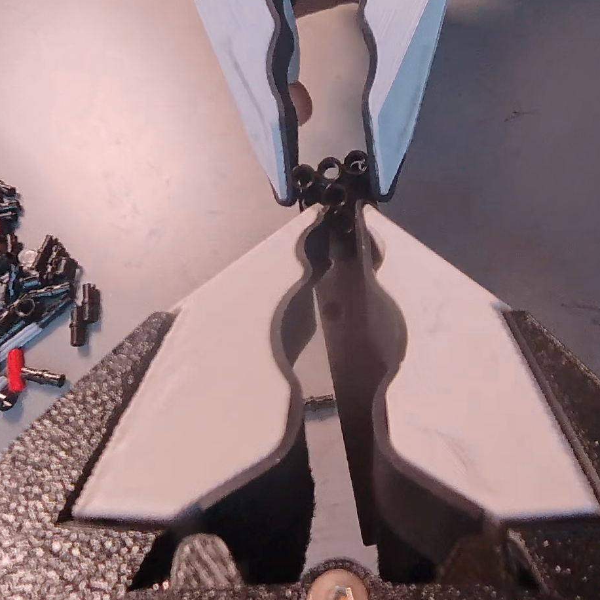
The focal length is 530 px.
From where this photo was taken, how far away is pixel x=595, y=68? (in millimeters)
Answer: 234 mm
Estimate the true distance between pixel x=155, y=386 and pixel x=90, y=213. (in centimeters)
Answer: 17.9 cm
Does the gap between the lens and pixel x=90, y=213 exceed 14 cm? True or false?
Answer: True
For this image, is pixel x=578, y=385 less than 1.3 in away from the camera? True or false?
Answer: False
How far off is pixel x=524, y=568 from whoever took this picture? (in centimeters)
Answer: 6.0 cm
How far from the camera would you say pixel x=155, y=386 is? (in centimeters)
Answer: 8.5 cm
